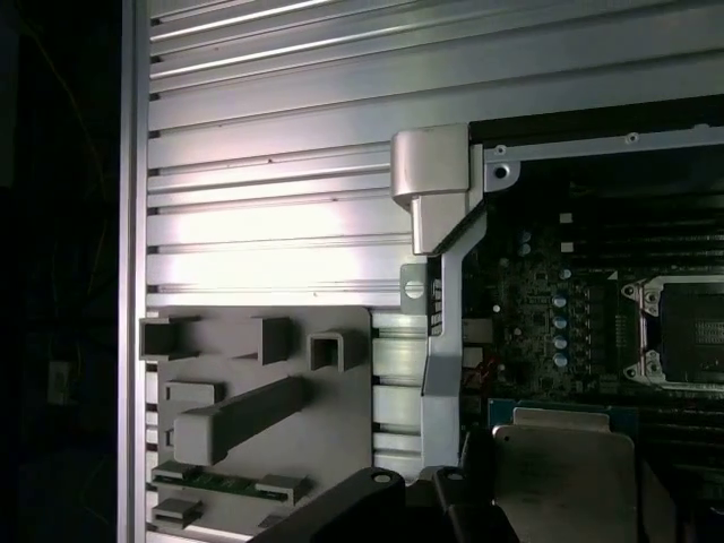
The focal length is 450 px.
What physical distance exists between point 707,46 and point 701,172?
13.3 cm

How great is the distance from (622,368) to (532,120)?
19.2 centimetres

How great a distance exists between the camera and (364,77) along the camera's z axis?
0.361 m

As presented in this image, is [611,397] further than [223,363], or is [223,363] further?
[223,363]

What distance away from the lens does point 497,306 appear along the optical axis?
310mm

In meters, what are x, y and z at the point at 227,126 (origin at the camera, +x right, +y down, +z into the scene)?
(-0.119, -0.139, 0.403)

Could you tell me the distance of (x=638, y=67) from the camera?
300 millimetres

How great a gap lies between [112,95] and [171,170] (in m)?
1.320

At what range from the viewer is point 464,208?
0.615 ft

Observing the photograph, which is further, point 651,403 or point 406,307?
point 651,403

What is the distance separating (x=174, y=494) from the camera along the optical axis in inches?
15.49

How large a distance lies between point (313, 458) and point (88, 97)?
5.339 ft

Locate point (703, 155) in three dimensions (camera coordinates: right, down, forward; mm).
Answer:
(138, -50, 179)

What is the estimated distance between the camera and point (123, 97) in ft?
1.425

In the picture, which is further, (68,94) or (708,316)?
(68,94)

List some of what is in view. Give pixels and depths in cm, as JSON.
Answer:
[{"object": "cpu", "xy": [561, 481], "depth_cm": 11.4}]

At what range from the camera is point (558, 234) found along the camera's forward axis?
300 millimetres

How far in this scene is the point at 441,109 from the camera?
341 millimetres
